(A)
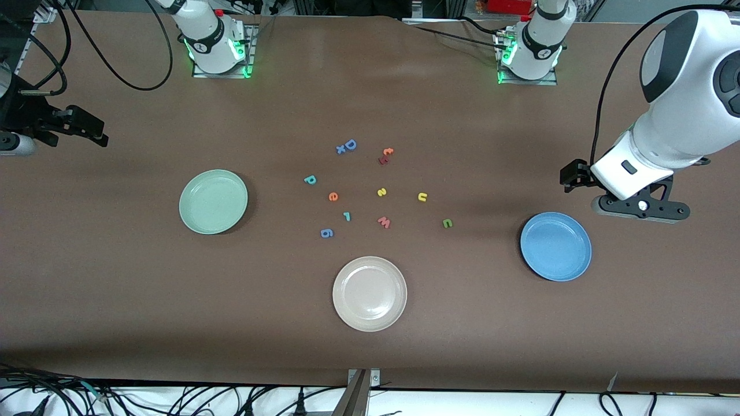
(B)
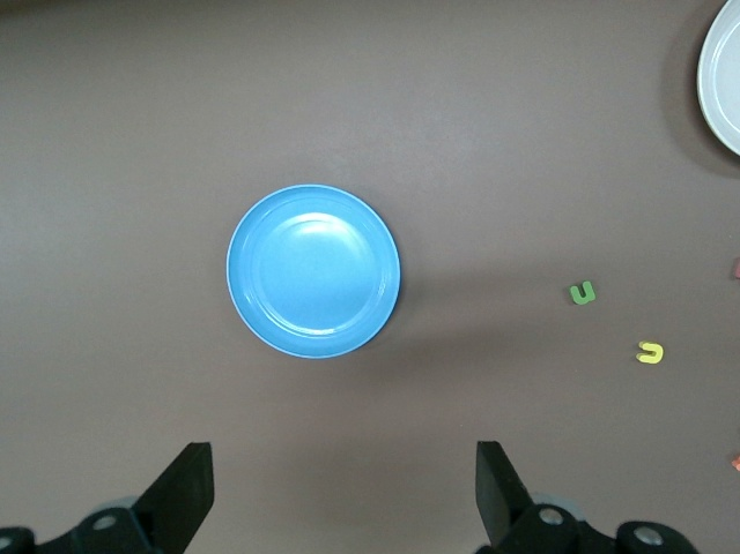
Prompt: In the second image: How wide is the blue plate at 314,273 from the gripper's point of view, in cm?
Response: The true width of the blue plate at 314,273 is 20.2 cm.

